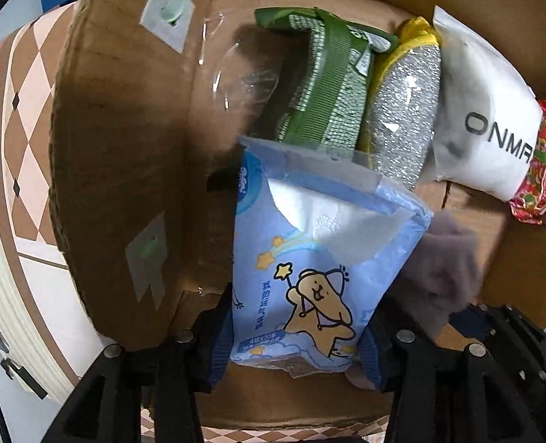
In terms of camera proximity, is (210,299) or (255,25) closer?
(255,25)

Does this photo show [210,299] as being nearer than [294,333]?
No

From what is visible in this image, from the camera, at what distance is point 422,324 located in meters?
0.095

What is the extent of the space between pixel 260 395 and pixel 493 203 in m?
0.257

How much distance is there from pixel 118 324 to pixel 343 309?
0.280 ft

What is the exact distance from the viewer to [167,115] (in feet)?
0.340

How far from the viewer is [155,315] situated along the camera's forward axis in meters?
0.118

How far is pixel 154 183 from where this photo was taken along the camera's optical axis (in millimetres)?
107

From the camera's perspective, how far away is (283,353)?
9.8 cm

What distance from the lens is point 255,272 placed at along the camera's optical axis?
0.083 metres

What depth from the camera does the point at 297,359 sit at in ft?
0.347

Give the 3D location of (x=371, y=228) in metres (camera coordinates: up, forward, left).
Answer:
(-0.002, 0.071, -0.029)

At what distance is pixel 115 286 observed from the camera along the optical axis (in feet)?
0.258

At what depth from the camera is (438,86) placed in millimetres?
104

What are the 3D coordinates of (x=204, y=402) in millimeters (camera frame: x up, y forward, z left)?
(-93, 102, 37)

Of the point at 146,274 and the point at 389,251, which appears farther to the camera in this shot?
the point at 146,274

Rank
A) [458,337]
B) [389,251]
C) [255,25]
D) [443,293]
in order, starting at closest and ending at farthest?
[389,251], [443,293], [255,25], [458,337]

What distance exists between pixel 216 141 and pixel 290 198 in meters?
0.090

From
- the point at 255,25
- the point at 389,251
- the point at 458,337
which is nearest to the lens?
the point at 389,251

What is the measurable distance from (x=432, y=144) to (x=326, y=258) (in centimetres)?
10.6

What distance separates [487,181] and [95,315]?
21.0cm

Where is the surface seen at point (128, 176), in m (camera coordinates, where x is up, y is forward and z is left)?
(0.017, 0.082, 0.054)

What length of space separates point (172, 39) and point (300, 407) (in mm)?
188
